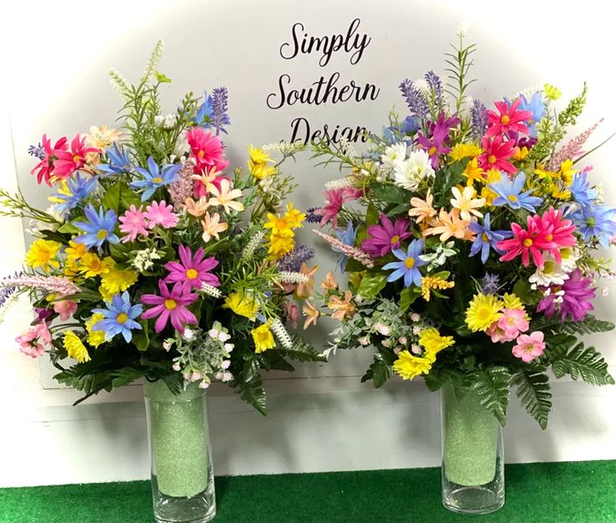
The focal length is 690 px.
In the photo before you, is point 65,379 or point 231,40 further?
point 231,40

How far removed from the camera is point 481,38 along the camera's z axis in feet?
4.43

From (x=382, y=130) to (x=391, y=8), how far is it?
0.78 ft

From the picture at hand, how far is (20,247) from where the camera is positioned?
4.66 feet

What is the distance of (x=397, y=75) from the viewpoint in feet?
4.43

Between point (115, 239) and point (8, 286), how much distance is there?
204 millimetres

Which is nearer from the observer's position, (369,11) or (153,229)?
(153,229)

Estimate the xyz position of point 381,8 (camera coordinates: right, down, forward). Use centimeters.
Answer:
(14, -49, 133)

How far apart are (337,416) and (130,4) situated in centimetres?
93

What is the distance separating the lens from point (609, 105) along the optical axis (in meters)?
1.37

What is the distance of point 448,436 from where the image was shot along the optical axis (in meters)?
1.23

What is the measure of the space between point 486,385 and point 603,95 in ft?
2.23

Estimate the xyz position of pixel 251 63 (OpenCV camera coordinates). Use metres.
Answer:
(-0.11, -0.39, 1.34)

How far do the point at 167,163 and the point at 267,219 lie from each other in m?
0.20

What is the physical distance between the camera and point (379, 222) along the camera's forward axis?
113 cm

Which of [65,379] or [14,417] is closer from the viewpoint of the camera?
[65,379]

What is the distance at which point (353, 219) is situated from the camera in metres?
1.23

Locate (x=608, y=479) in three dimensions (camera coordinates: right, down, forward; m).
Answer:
(0.61, 0.44, 1.39)

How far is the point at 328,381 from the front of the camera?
1.44 m

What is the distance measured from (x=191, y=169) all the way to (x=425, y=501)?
780mm

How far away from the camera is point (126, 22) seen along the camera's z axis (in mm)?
1345
